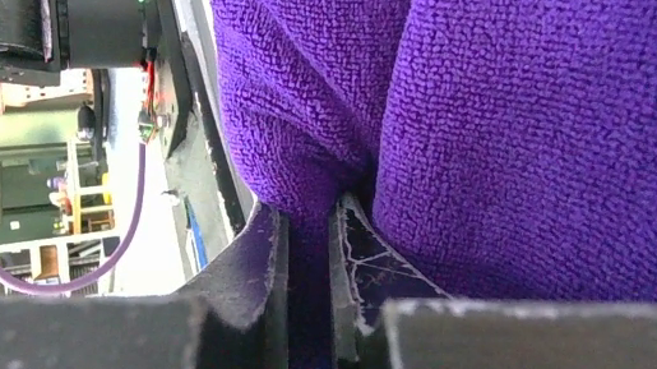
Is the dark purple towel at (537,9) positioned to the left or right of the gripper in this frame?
I'd say right.
